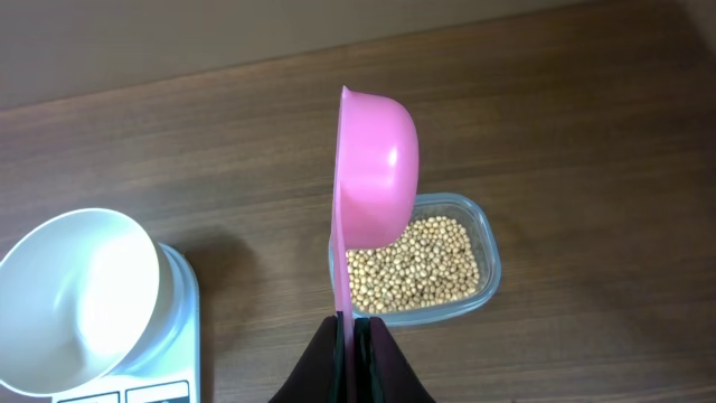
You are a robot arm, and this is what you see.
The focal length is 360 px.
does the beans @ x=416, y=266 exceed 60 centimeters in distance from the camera No
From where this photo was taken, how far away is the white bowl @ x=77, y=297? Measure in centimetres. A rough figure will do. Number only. 39
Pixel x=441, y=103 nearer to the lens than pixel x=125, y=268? No
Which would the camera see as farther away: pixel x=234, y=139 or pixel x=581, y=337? pixel x=234, y=139
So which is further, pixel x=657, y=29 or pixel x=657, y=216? pixel x=657, y=29
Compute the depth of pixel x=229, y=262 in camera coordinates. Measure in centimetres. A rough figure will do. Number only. 43
